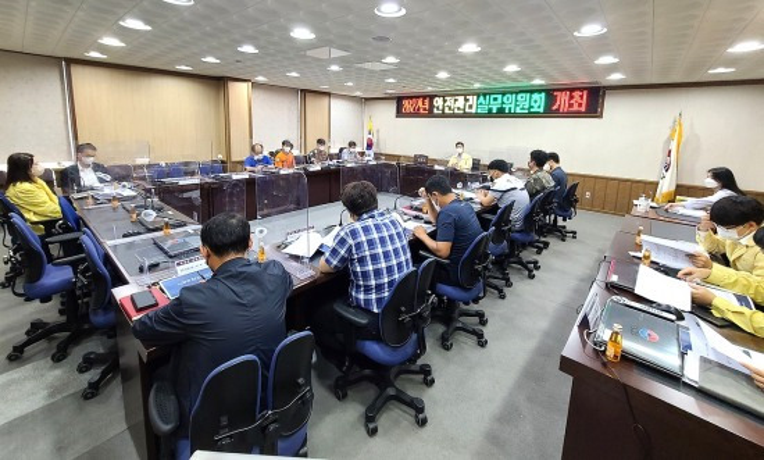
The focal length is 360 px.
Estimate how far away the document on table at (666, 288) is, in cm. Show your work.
Endpoints: (636, 278), (691, 301)
Actual size ~ 29.9 cm
Size in the image = sqrt((691 - 636)**2 + (301 - 278)**2) = 60 px
Distance from the camera = focal length * actual size / size in the image = 360 * 29.9 / 60 = 179.4 cm
